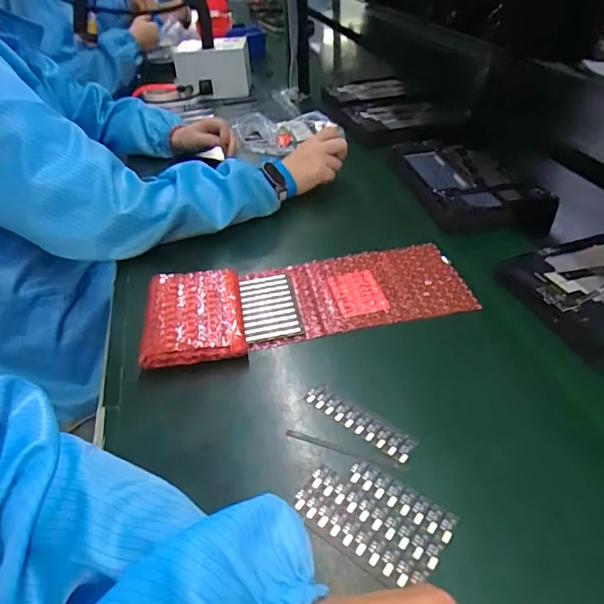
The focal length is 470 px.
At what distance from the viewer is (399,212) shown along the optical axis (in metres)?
0.664

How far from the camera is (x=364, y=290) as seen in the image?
1.656ft

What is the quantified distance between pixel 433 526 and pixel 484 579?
40mm

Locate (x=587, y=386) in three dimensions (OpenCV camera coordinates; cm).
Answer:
(24.9, 7.4, 40.8)

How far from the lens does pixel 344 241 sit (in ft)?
2.225

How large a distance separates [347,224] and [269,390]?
342 mm

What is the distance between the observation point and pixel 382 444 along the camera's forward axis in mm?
364

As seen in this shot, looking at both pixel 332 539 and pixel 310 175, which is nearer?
pixel 332 539

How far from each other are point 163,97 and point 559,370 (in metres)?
1.016

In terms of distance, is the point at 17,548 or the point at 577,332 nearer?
the point at 17,548

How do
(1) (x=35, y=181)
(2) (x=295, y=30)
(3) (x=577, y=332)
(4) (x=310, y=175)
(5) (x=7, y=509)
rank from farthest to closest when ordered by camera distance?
(2) (x=295, y=30), (4) (x=310, y=175), (1) (x=35, y=181), (3) (x=577, y=332), (5) (x=7, y=509)

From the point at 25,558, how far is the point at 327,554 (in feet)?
0.593

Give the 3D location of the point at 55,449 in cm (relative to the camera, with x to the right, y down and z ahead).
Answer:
(-15.0, 9.0, 28.5)

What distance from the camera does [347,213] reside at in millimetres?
685

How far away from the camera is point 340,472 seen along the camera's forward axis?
0.349m

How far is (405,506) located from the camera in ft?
1.065

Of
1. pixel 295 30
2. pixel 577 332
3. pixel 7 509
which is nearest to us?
pixel 7 509

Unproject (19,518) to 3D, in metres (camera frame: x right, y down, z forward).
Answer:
(-0.163, 0.125, 0.271)

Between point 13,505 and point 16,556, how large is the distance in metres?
0.029

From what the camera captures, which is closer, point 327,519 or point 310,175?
point 327,519

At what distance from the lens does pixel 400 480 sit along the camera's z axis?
0.342 metres

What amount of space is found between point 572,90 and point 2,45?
1412 millimetres

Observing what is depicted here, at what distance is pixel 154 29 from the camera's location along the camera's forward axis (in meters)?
1.411
